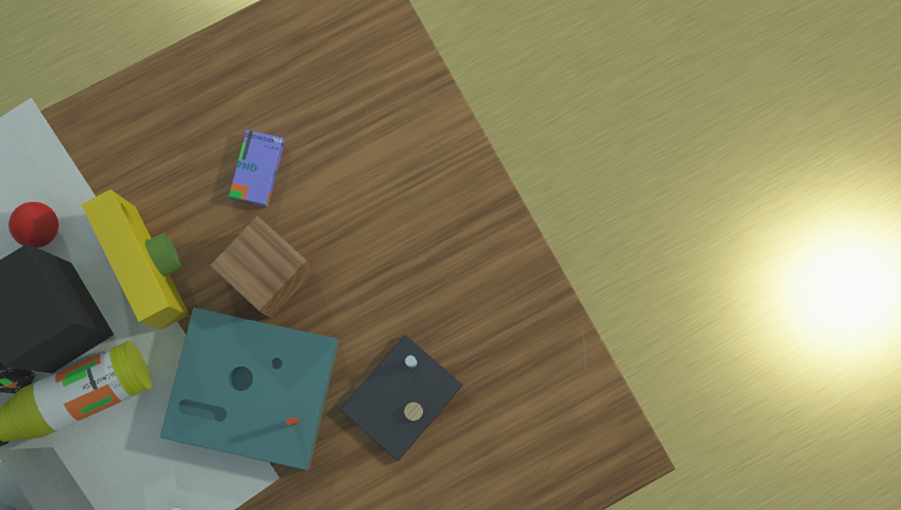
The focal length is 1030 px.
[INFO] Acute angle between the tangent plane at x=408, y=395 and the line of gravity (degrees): 90°
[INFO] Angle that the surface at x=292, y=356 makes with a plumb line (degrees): 90°
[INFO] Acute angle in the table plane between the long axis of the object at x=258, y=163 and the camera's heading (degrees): 12°
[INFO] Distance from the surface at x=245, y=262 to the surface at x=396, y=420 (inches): 7.1 inches
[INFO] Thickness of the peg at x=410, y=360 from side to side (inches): 0.3 inches
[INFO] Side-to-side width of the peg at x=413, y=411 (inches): 0.6 inches
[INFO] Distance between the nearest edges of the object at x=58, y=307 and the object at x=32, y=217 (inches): 0.8 inches
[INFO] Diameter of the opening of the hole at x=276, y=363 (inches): 0.4 inches
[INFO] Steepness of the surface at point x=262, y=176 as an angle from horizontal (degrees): 0°
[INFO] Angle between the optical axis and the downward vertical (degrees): 9°
